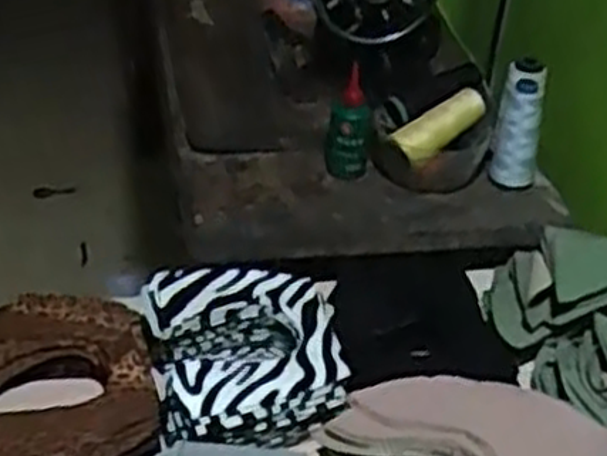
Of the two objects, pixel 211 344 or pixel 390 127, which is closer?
pixel 211 344

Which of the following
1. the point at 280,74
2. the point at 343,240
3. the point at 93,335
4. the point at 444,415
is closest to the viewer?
the point at 444,415

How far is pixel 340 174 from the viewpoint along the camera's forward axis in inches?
40.99

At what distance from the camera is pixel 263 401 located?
704 millimetres

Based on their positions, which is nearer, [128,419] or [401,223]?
[128,419]

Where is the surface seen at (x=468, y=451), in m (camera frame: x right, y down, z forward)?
(0.107, 0.145, 0.665)

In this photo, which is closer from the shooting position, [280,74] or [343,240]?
[343,240]

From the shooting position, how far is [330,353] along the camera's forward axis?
741 mm

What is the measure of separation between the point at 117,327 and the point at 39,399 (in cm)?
7.6

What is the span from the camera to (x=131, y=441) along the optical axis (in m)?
0.696

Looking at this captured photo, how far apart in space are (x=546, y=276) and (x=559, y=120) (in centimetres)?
39.5

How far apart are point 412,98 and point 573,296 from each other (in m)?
0.315

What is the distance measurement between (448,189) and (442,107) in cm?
8.4

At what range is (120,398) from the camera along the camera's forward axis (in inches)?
28.79

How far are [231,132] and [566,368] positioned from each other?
0.503m

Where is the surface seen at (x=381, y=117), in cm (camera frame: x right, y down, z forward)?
(7.9, -11.2, 102.8)

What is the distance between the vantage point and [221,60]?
4.009 ft

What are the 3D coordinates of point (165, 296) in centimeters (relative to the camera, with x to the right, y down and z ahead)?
(-10.6, 5.2, 79.5)

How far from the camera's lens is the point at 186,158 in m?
1.089

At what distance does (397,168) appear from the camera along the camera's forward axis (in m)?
1.003

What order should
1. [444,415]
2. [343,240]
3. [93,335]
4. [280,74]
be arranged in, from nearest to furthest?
1. [444,415]
2. [93,335]
3. [343,240]
4. [280,74]

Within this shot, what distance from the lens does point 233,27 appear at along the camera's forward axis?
1306 millimetres

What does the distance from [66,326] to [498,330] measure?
333mm
